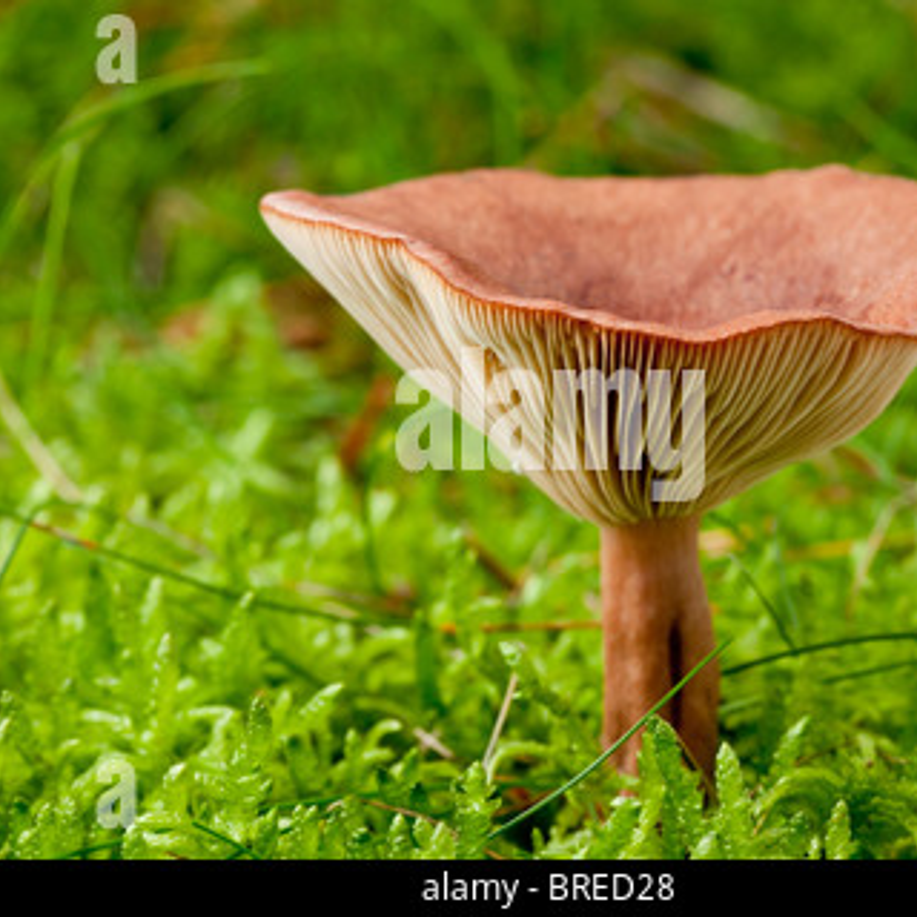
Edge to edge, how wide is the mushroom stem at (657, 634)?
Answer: 0.9 centimeters
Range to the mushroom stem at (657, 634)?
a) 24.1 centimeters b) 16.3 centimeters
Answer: b
